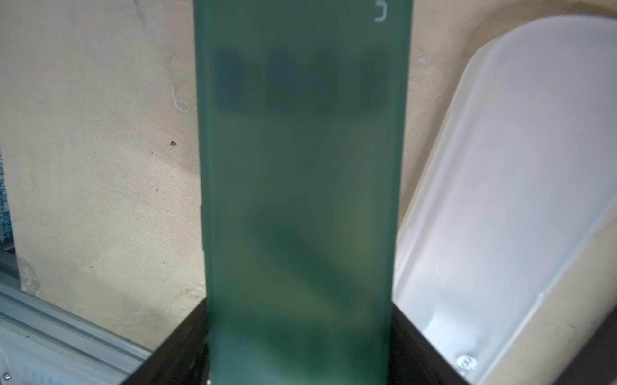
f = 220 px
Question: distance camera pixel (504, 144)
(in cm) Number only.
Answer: 10.7

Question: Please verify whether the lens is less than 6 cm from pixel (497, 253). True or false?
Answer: False

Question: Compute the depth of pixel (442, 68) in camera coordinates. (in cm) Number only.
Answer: 10.3

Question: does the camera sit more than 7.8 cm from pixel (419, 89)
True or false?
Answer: True

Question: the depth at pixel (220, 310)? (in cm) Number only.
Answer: 7.1

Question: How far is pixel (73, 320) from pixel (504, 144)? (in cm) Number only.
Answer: 36.7

